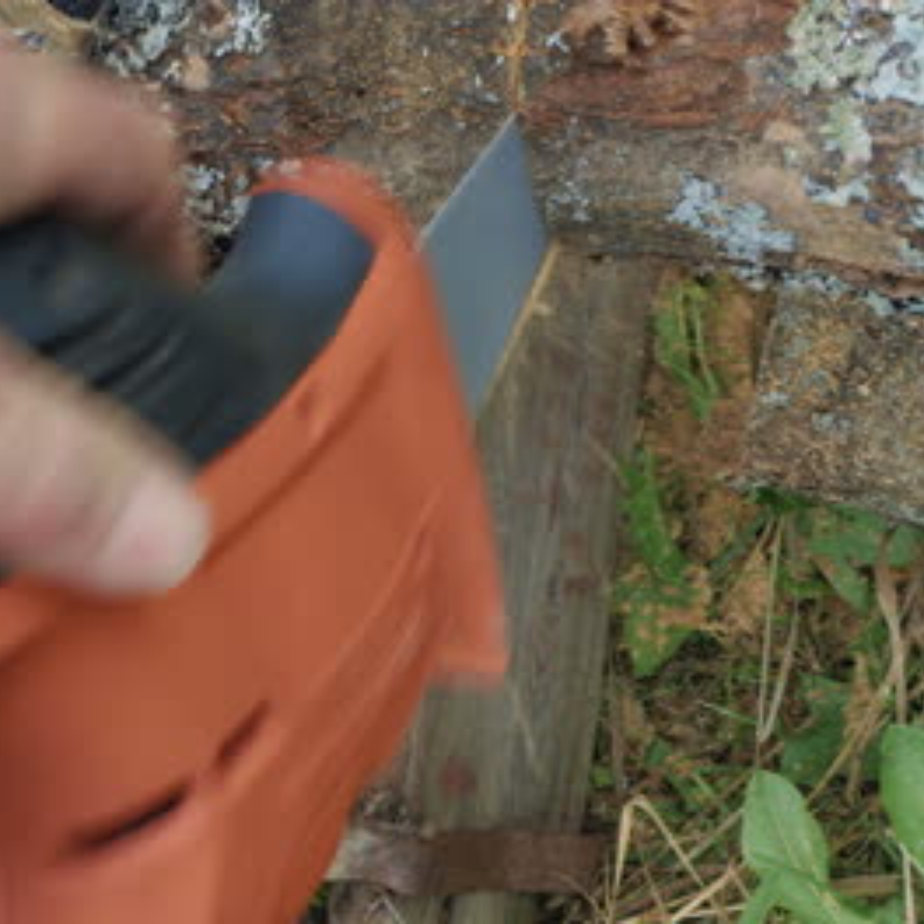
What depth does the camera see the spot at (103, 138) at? Roughly 58.7 cm.
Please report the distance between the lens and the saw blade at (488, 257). Roughly 74.5 cm.
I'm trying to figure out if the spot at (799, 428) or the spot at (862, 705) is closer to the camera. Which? The spot at (799, 428).
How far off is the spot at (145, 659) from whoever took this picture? Roughly 58.4 cm.
